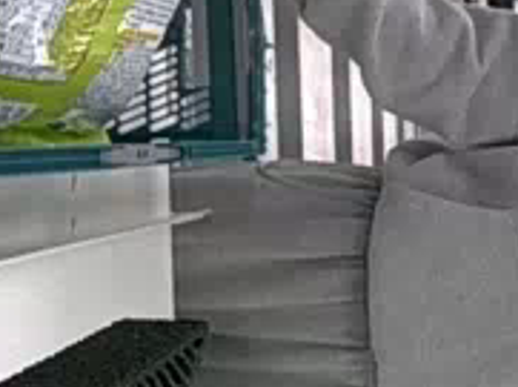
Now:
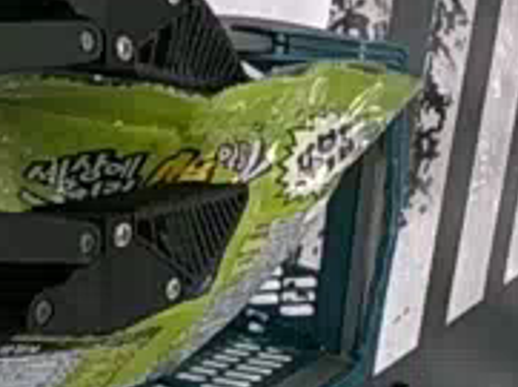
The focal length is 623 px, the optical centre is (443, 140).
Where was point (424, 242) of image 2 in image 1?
hidden
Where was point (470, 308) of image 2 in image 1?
hidden
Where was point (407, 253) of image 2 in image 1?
hidden
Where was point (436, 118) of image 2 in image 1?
hidden
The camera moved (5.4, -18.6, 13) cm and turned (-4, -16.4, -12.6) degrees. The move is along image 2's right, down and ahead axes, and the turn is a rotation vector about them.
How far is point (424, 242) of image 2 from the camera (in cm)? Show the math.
Same point in image 1: hidden, so can't triangulate
Depth by eye ≈ 275.5 cm
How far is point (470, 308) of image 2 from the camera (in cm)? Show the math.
Same point in image 1: hidden, so can't triangulate
Depth by eye ≈ 354.6 cm
